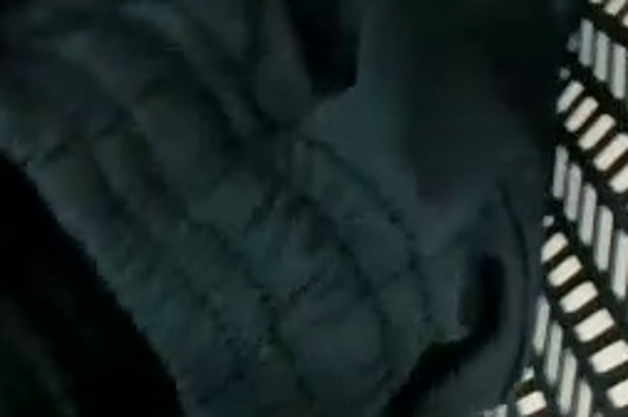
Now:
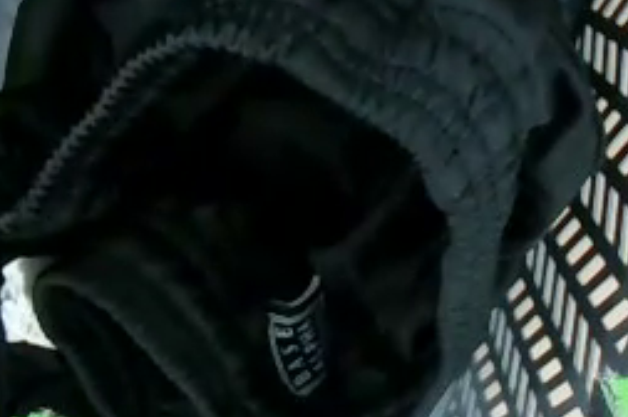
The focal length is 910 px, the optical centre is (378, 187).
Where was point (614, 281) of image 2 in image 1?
[625, 348]
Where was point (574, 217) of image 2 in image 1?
[570, 254]
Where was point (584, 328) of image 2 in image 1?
[584, 395]
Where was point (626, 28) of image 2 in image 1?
out of view
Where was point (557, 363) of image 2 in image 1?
out of view
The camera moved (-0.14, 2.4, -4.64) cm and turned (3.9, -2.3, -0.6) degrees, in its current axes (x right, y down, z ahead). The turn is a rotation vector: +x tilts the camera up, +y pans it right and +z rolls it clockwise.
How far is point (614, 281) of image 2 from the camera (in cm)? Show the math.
In image 1: (625, 348)
Lens distortion: too large to triangulate
Depth by eye ≈ 23.6 cm
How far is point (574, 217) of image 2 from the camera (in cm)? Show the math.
In image 1: (570, 254)
Lens distortion: small
Corrected for the turn = (570, 254) rotated by (-3.9, 2.3, 0.6) degrees = (609, 320)
Disparity in y = 320 - 217 = 103 px
Pixels from centre = 320 - 187 = 133 px
Depth = (focal length · move down - pixels from centre · move ahead) / disparity = (910 · 2.4 - 133 · (-4.64)) / 103 = (2184 - (-617.12)) / 103 = 2801.12 / 103 = 27.2 cm
